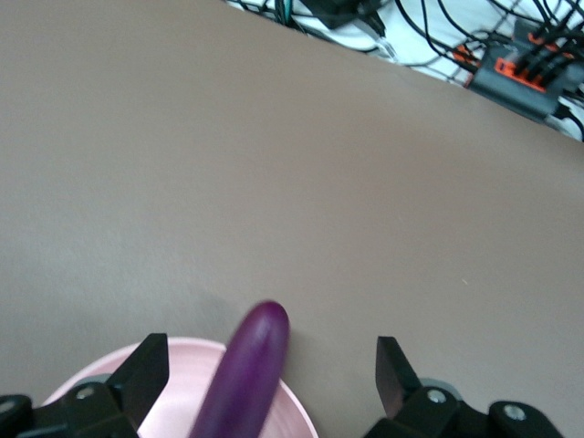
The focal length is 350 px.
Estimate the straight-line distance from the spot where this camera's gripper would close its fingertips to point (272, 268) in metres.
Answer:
0.131

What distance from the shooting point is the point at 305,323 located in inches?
11.04

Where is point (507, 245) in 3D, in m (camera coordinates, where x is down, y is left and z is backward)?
(0.022, -0.200, -0.329)

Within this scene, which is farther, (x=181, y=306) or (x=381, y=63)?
(x=381, y=63)

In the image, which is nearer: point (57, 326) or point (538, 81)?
point (57, 326)

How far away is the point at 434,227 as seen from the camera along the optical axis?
326 mm

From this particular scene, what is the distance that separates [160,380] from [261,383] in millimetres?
77

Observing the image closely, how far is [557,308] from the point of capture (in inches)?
12.27

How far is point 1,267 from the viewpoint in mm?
266

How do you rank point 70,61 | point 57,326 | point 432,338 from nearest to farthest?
point 57,326 → point 432,338 → point 70,61

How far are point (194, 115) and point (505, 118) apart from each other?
0.333 m

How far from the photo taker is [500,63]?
0.385 meters

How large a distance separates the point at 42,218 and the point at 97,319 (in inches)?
3.83

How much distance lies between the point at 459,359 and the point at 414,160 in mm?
186

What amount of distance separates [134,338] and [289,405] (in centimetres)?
12.3

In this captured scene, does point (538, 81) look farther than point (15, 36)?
Yes

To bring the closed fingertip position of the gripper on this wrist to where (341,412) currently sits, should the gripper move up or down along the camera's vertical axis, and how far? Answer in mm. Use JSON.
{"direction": "down", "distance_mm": 78}

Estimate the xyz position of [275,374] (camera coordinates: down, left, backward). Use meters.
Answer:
(0.091, 0.012, -0.211)

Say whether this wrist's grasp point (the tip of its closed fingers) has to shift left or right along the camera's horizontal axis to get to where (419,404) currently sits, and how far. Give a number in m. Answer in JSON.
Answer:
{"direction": "right", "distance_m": 0.046}

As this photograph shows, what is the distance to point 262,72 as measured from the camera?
0.368 metres

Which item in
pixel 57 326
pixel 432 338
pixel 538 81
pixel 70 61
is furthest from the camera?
pixel 538 81

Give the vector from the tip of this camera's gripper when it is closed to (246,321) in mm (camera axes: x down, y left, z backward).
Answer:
(-1, 19, -55)

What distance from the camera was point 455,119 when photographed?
37.8 cm

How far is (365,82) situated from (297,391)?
31.1 cm

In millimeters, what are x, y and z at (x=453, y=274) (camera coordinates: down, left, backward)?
(45, -141, -312)

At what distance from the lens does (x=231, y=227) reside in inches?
11.88

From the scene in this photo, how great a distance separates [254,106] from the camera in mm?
351
